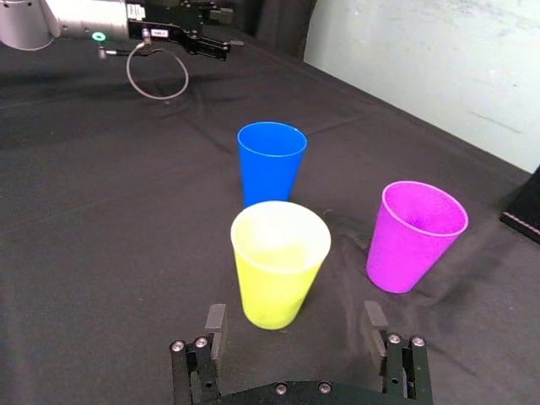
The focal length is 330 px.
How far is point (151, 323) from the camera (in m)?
0.246
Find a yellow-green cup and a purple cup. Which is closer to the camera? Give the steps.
Yellow-green cup: at (280, 238), depth: about 24.8 cm
Purple cup: at (420, 219), depth: about 28.8 cm
Compare the depths: 24.8 < 28.8
Closer: yellow-green cup
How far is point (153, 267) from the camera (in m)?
0.285
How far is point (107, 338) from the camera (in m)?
0.234
